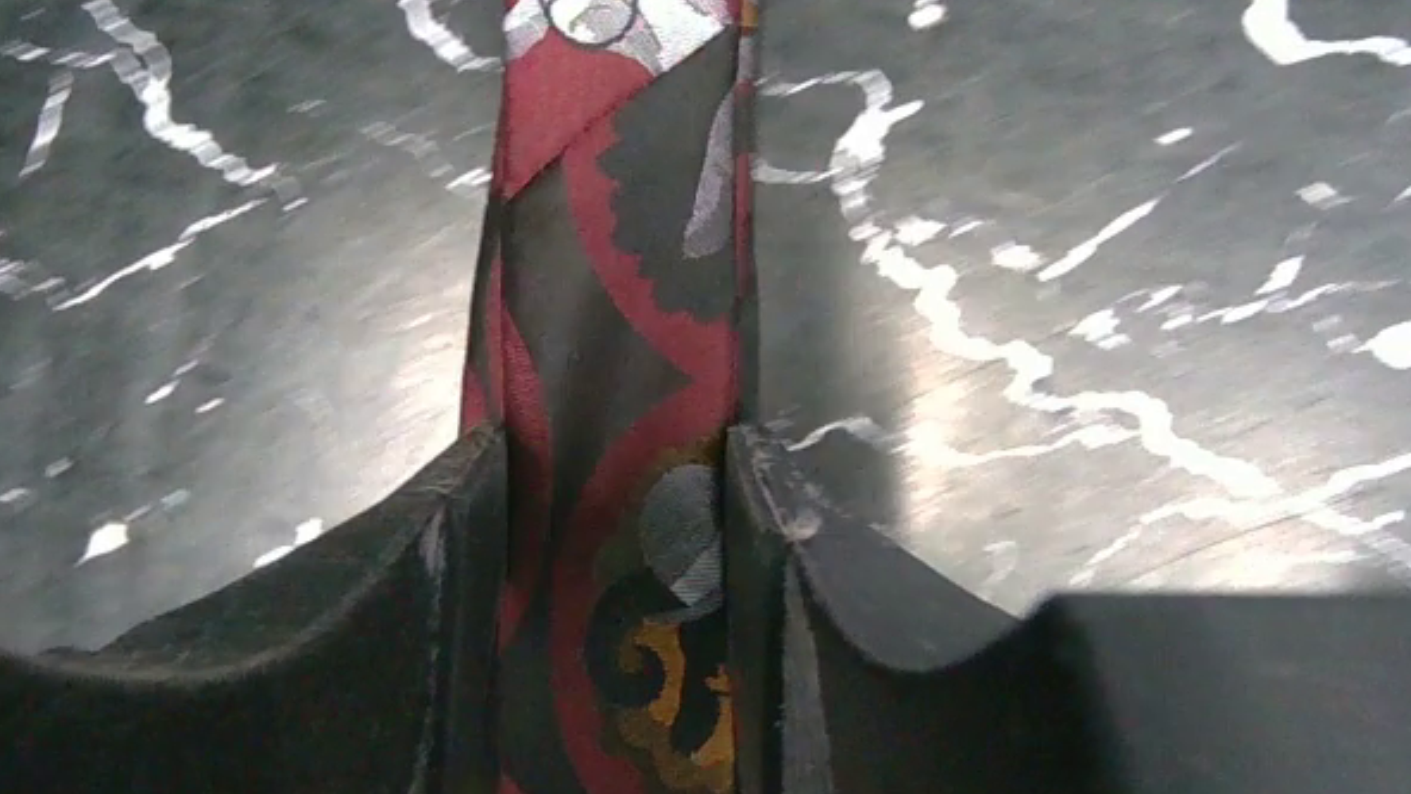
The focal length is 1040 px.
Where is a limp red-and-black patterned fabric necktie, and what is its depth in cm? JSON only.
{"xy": [608, 299], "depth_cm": 14.8}
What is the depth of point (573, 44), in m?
0.150
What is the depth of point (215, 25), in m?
0.164
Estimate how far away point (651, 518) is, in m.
0.146
